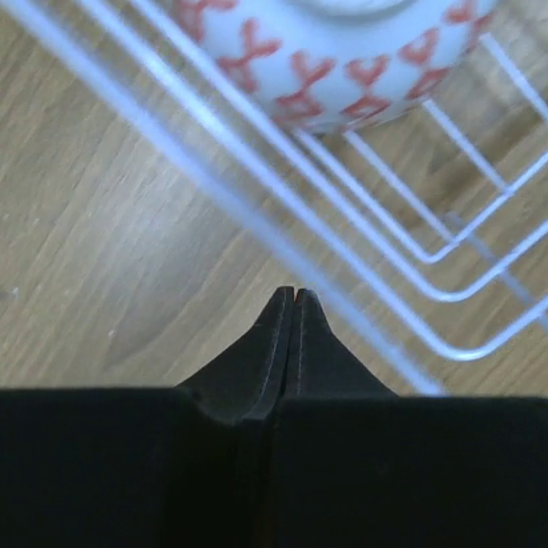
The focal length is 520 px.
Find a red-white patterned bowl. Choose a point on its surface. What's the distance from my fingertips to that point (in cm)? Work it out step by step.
Where the fingertips would meet: at (296, 301), depth ≈ 14.9 cm
Red-white patterned bowl: at (337, 15), depth ≈ 13.3 cm
Ahead = object depth - fingertip depth = 13.3 - 14.9 = -1.6 cm
Right of the fingertips ≈ 1.1 cm
Down from the fingertips ≈ -7.5 cm
Straight-line distance = √(ahead² + right² + down²) = √((-1.6)² + 1.1² + (-7.5)²) = 7.7 cm
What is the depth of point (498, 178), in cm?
23.0
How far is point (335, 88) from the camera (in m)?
0.15
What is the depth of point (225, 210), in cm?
22.9
